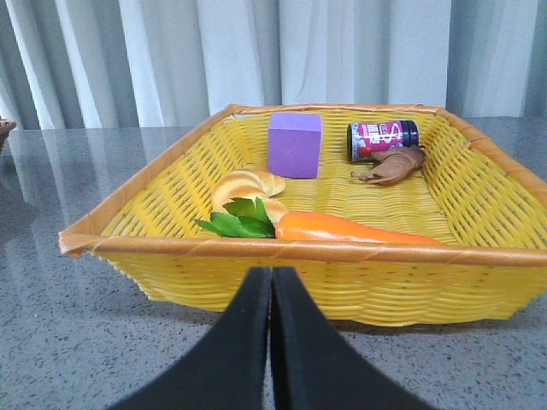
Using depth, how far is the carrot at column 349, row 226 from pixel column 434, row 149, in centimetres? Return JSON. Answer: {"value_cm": 23.4}
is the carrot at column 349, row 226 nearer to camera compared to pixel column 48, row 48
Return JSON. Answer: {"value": true}
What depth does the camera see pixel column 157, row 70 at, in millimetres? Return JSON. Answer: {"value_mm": 716}
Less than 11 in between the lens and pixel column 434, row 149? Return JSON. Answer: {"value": false}
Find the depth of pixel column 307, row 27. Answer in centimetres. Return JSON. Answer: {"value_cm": 66.8}
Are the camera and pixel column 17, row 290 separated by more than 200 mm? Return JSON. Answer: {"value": true}
